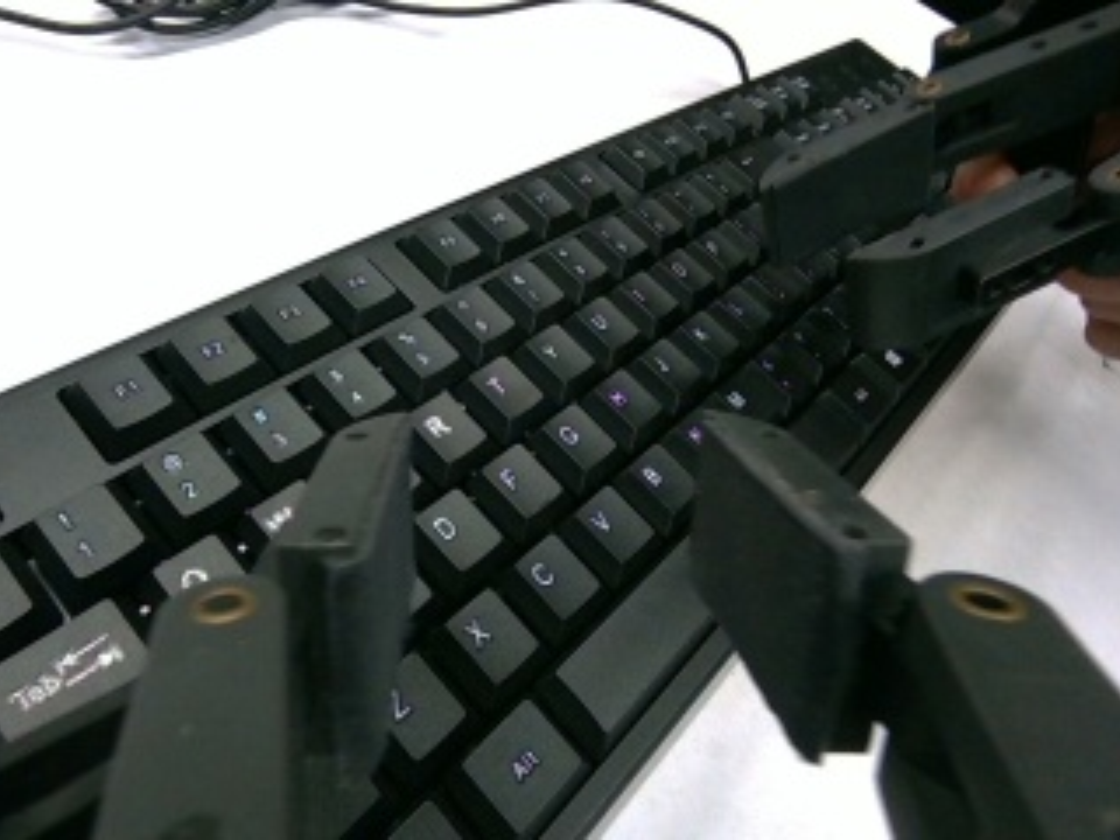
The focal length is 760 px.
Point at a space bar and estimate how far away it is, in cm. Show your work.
Pixel: (610, 680)
Edges: (609, 621), (670, 678)
Apparent span = sqrt((670 - 609)^2 + (678 - 621)^2) = 83 px
Physical span ≈ 1.6 cm
Depth = focal length * physical span / apparent span = 760 * 1.6 / 83 = 14.7 cm
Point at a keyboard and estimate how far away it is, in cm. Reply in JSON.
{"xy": [568, 313], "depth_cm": 19.7}
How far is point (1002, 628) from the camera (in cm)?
6.3
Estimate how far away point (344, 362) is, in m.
0.162
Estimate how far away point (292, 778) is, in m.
0.053
